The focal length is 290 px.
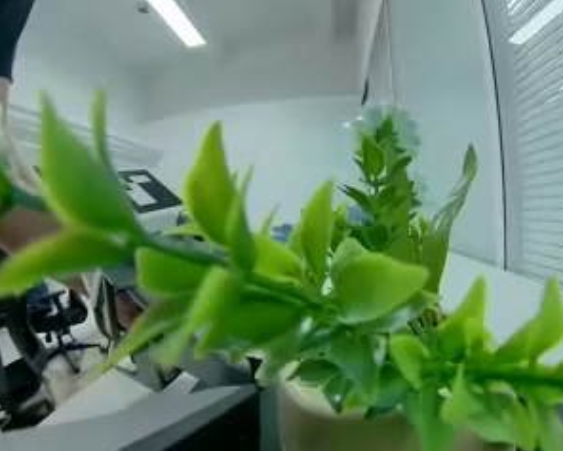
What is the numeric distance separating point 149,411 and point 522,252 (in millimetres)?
605

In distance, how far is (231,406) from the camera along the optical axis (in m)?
0.086

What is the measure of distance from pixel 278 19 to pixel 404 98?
7.731 feet

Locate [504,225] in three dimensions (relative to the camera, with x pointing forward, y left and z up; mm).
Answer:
(446, -431, 6)

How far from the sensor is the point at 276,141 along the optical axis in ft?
10.285

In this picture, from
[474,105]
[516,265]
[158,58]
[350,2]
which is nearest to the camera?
[516,265]

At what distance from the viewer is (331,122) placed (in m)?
2.990

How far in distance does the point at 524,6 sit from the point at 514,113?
0.194 metres

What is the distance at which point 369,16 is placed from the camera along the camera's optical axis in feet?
5.922

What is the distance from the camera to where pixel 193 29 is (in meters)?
2.202

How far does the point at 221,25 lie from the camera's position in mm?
2892

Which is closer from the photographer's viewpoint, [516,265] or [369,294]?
[369,294]

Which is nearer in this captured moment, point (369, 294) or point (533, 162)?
point (369, 294)

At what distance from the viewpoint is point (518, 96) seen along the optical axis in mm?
368

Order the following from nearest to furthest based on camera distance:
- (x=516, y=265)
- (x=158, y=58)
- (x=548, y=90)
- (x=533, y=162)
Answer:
(x=548, y=90) < (x=533, y=162) < (x=516, y=265) < (x=158, y=58)

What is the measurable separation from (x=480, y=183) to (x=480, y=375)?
64.8cm

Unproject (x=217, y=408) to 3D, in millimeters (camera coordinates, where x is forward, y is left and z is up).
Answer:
(85, 24, -56)

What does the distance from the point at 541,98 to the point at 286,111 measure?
9.851 feet

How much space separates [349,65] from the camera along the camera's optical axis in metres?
2.929

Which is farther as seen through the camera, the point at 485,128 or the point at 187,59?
the point at 187,59

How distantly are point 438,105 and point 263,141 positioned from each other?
8.389 feet

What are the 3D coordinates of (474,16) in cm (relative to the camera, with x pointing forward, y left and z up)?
(45.4, -37.2, 47.8)

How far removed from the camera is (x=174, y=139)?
3425 mm
